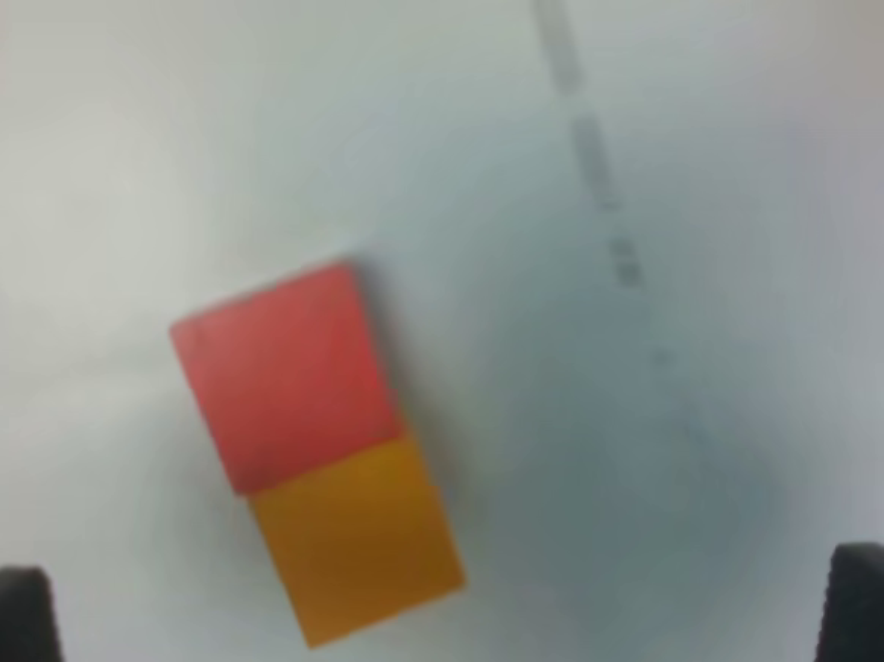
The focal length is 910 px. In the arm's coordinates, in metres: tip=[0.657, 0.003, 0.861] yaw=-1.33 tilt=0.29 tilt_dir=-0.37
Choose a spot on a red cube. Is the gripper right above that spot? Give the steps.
Red cube: at (290, 372)
Where the gripper would land: (353, 455)
Error right in the picture ≈ -0.013 m
Error up in the picture ≈ 0.019 m
Picture right, in the arm's axes = (cos(yaw), sin(yaw)) = (cos(-1.33), sin(-1.33)) = (0.238, -0.971)
Picture up, in the arm's axes = (-sin(yaw), cos(yaw)) = (0.971, 0.238)
Move = error right * picture right + error up * picture up = -0.013 * (0.238, -0.971) + 0.019 * (0.971, 0.238) = (0.015, 0.017) m
Target = tip + move = (0.657, 0.003) + (0.015, 0.017) = (0.672, 0.020) m
Distance to move = sqrt(0.015^2 + 0.017^2) = 0.023 m
Lined up (within 0.02 m)? 0.023 >= 0.02, so no
